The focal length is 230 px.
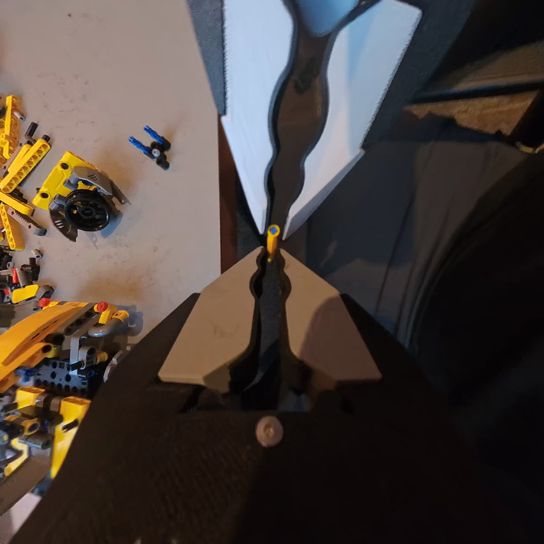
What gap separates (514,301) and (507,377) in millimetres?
46

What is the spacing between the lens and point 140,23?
8.54 inches

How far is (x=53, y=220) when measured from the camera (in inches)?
7.54

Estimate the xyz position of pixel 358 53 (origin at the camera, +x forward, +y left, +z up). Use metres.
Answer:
(0.080, -0.030, 0.076)

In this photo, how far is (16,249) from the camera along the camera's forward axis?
246 mm

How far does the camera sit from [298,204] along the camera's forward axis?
118 mm

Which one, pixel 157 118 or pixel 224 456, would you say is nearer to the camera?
pixel 224 456

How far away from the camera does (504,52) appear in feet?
0.558

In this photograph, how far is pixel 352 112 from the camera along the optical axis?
0.090 metres

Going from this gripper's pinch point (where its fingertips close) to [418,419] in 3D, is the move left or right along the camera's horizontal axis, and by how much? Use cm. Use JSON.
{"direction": "right", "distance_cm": 3.6}

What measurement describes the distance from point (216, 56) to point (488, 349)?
0.213 meters

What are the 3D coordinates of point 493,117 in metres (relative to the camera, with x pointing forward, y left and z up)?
(0.706, -0.686, 0.477)

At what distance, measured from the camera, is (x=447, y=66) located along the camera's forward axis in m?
0.183

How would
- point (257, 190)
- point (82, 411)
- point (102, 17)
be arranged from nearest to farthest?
1. point (257, 190)
2. point (82, 411)
3. point (102, 17)

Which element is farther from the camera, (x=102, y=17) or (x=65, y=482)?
(x=102, y=17)

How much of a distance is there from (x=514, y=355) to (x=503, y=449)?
0.170 ft

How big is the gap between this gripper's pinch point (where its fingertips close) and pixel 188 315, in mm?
81

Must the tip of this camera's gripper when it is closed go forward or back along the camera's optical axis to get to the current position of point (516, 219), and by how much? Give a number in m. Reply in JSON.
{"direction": "forward", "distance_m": 0.020}

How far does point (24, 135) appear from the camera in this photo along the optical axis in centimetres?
25.2

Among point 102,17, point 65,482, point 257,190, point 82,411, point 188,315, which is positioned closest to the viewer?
point 65,482

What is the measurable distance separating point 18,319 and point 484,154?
1.580 feet

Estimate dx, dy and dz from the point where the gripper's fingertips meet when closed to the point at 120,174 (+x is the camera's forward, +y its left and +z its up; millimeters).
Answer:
(62, 142, 76)

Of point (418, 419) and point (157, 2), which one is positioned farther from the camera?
point (157, 2)

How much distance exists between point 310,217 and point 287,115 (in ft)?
0.502

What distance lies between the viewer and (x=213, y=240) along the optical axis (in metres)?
0.185

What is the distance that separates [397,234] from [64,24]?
41.7cm

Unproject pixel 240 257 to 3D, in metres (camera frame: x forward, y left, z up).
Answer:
(0.208, 0.028, 0.013)
